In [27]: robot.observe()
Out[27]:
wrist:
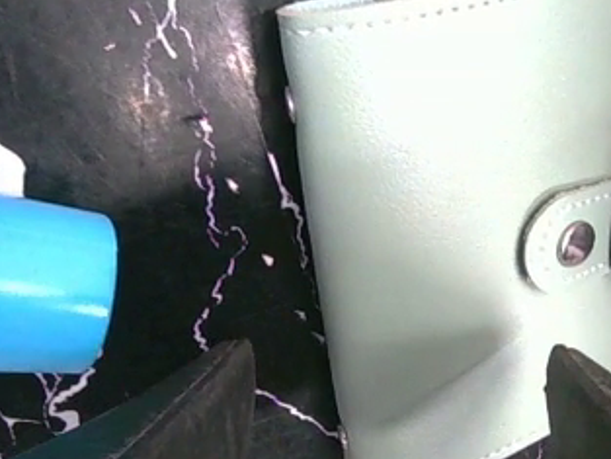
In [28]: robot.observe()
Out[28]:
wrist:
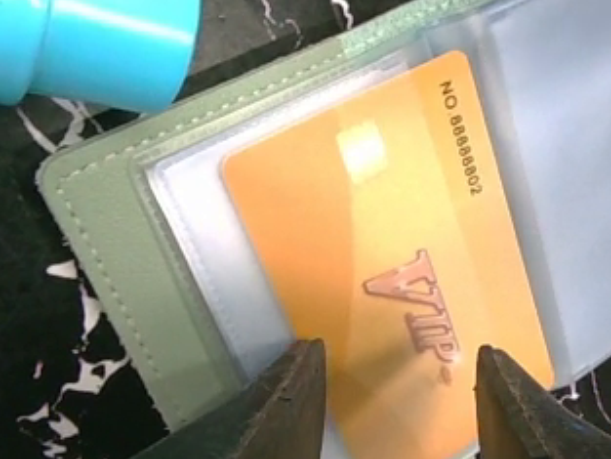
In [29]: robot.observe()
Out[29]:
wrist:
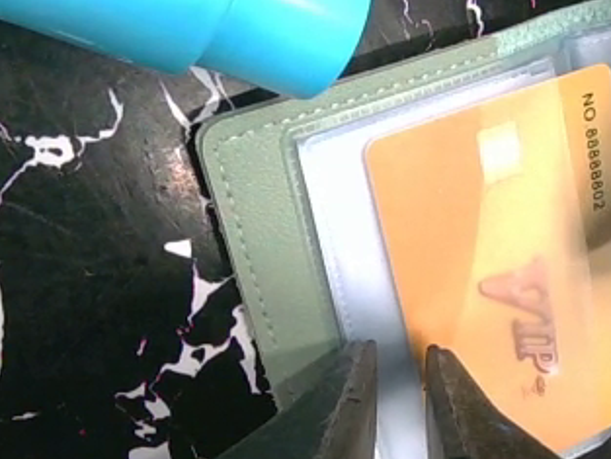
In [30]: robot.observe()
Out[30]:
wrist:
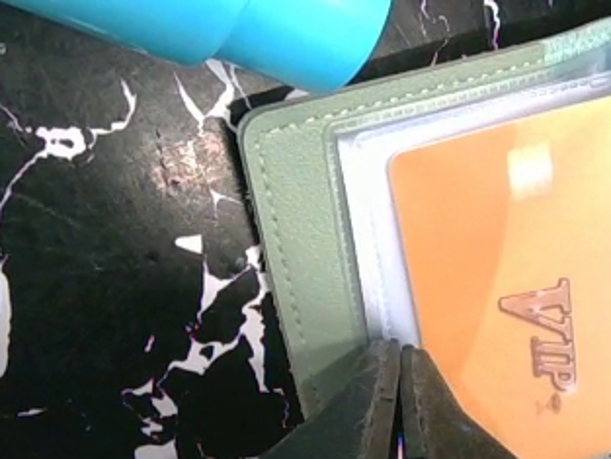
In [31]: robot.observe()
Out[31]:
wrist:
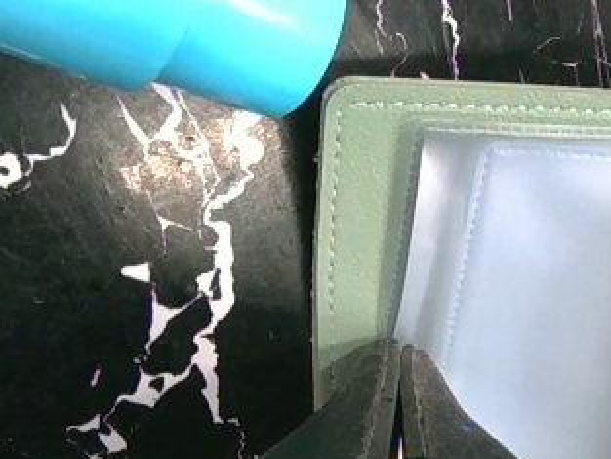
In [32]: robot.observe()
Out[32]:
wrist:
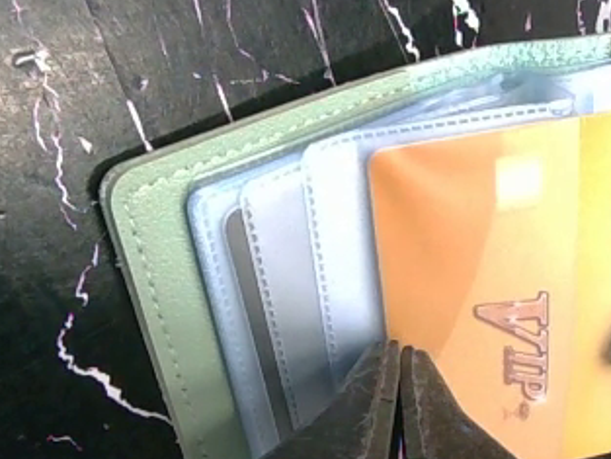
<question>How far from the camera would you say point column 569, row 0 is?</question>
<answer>18.6 cm</answer>
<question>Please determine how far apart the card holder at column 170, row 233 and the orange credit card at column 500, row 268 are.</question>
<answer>6.0 cm</answer>
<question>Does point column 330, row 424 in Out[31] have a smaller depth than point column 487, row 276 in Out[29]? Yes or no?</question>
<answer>yes</answer>
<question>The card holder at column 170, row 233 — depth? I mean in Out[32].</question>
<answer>11.9 cm</answer>
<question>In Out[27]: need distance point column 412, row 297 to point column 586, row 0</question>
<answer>6.3 cm</answer>
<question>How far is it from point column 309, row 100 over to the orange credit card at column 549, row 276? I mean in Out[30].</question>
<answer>5.9 cm</answer>
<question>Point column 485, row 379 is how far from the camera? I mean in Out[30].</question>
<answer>15.2 cm</answer>
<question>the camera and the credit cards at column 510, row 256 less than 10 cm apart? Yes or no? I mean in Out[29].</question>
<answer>no</answer>
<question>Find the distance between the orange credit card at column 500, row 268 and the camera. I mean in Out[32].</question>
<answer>13.9 cm</answer>
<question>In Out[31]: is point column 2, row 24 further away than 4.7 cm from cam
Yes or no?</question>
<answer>yes</answer>
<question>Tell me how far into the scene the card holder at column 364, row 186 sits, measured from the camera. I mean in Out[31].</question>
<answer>13.3 cm</answer>
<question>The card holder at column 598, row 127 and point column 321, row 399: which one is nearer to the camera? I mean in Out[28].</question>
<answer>point column 321, row 399</answer>
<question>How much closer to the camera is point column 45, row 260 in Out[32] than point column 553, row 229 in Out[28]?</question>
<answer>6.0 cm</answer>
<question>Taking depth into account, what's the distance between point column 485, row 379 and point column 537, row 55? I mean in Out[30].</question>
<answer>6.5 cm</answer>
